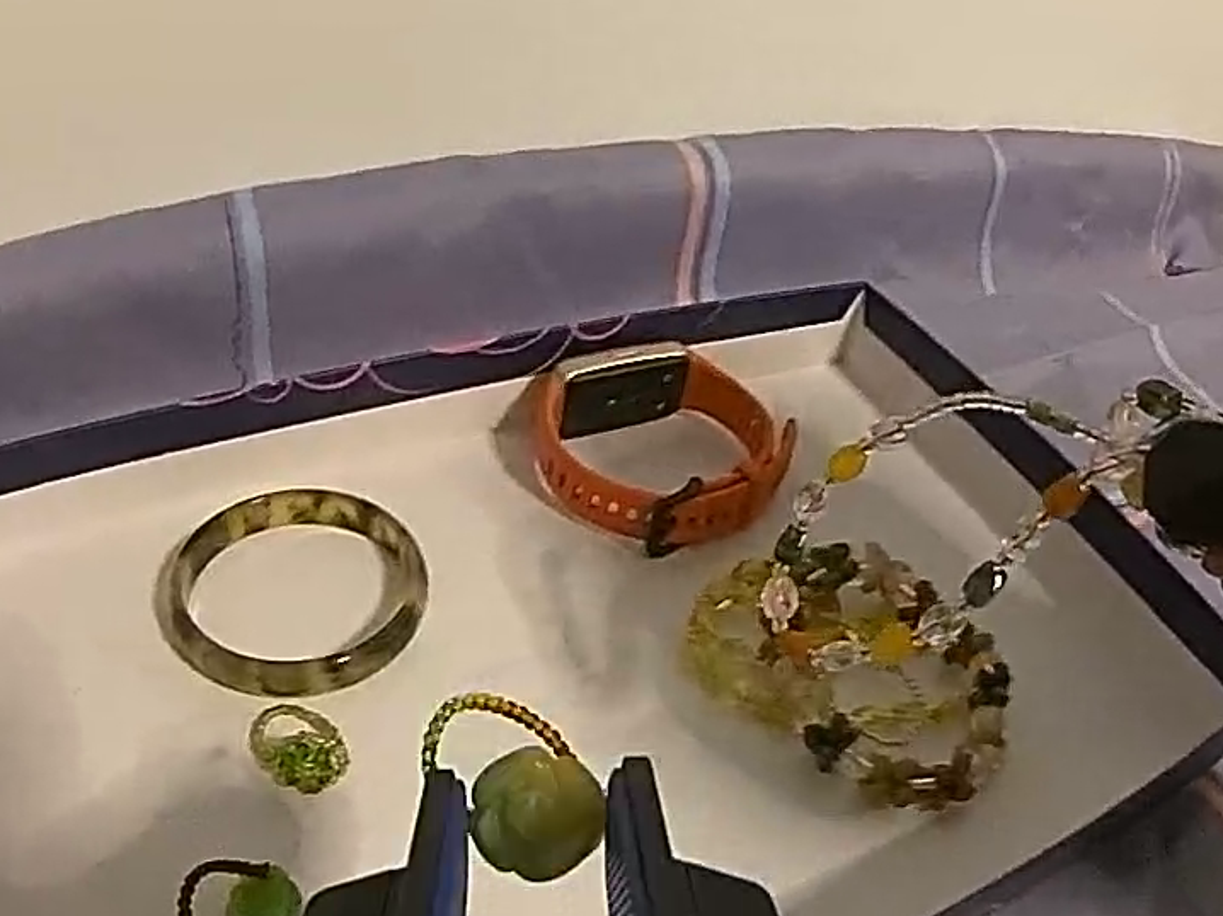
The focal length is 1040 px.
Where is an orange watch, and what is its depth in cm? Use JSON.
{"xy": [614, 390], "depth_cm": 29.2}
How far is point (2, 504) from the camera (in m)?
0.244
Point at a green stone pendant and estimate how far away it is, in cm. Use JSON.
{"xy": [539, 812], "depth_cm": 12.8}
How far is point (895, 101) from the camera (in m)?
0.408
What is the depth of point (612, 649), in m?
0.244
